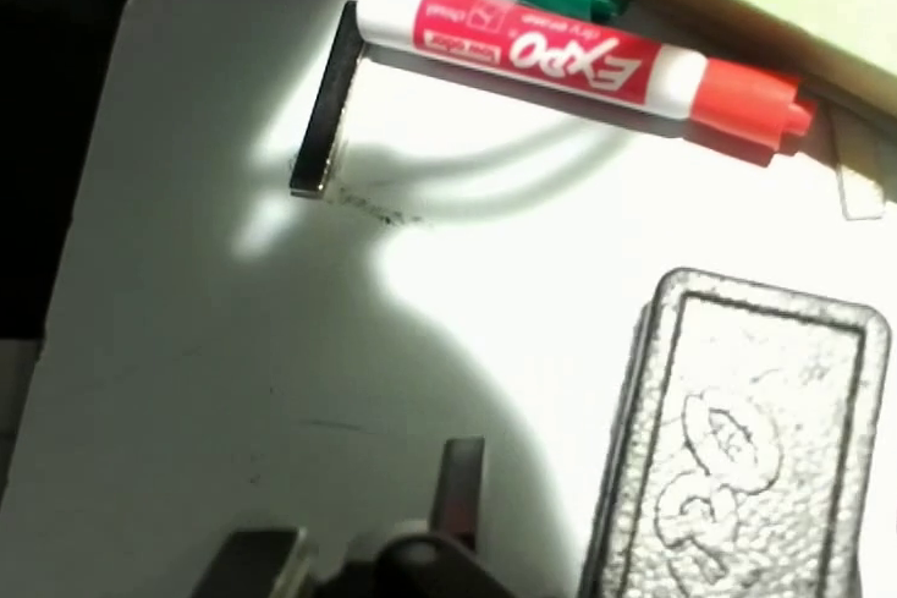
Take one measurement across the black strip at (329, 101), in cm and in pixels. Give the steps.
True size ≈ 5.3 cm
Edges: (304, 197), (356, 4)
Apparent size = √((356 − 304)² + (197 − 4)²) = 200 px
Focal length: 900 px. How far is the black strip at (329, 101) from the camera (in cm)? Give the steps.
Distance from the camera = focal length × true size / apparent size = 900 × 5.3 / 200 = 23.9 cm
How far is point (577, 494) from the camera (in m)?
0.213
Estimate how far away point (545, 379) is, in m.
0.219
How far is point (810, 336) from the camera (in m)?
0.207
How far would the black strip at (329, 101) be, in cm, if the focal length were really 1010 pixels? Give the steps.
Distance from the camera = focal length × true size / apparent size = 1010 × 5.3 / 200 = 26.8 cm
